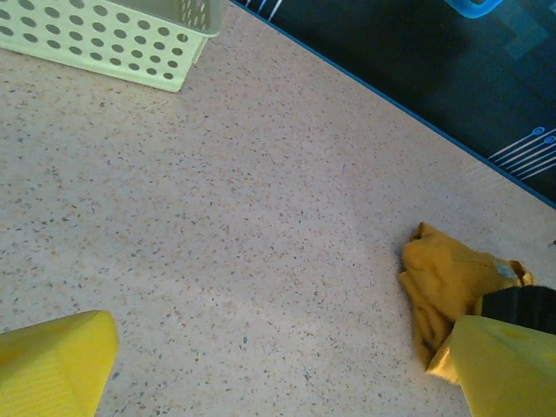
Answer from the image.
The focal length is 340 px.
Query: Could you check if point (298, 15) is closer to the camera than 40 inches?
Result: yes
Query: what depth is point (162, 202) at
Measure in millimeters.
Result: 282 millimeters
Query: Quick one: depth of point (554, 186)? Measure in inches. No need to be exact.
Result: 28 inches
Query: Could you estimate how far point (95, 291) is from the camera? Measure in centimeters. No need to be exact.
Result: 23 centimeters
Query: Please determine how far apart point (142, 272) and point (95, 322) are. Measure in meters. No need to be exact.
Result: 0.18 meters
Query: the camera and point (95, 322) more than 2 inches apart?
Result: yes
